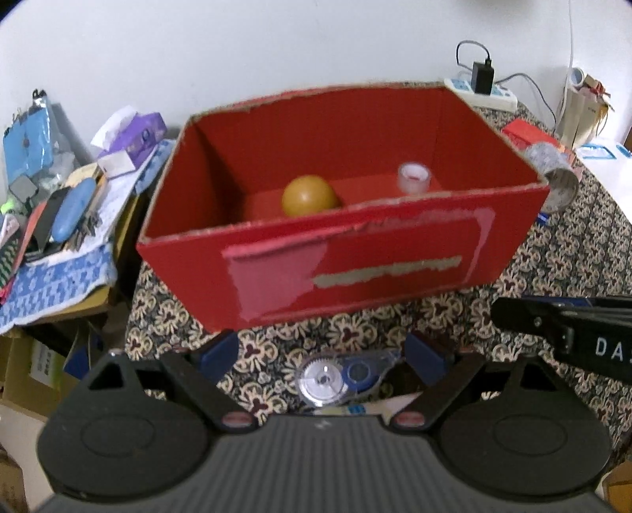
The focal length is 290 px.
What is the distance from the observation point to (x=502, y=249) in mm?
221

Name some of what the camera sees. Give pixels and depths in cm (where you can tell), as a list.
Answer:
- clear-and-blue correction tape dispenser (340,381)
- small clear tape roll (413,178)
- red cardboard box (348,253): 19.0 cm
- yellow-brown ball (308,195): 28.4 cm

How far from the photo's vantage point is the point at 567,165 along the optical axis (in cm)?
26.3

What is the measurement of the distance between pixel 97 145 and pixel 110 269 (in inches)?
11.76

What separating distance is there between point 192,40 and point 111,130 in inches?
10.14

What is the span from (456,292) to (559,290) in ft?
0.44

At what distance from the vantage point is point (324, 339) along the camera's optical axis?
252 mm

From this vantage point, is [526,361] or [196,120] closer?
[526,361]

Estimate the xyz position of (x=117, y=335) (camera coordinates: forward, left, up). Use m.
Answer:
(0.755, 0.673, -0.236)

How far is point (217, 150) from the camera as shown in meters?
0.31

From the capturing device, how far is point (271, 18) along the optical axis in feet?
1.47

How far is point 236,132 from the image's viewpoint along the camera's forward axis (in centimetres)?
29.3

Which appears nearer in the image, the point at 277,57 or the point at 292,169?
the point at 292,169

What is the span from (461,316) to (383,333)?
3.04 inches

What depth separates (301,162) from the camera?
1.124ft

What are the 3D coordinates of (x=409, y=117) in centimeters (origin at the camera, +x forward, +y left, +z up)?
(30.7, -9.9, 17.2)

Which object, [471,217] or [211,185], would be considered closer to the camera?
[471,217]

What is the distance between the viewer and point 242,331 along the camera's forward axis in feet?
0.86
